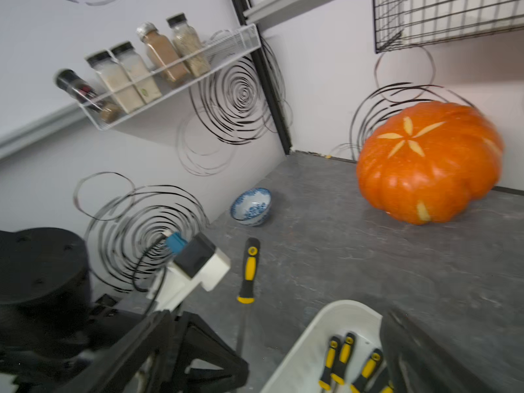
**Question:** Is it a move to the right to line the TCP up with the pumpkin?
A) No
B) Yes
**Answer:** B)

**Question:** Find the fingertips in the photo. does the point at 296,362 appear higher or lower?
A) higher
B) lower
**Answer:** B)

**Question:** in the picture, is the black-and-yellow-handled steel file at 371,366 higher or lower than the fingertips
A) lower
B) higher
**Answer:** A)

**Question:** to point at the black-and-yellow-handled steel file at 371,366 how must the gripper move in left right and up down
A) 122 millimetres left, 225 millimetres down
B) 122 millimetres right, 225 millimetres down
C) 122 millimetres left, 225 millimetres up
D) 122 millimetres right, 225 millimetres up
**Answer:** B)

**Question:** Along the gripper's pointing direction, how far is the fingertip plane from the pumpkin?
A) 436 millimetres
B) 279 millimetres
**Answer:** B)

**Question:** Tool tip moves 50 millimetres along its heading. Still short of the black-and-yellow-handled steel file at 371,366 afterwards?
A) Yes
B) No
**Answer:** A)

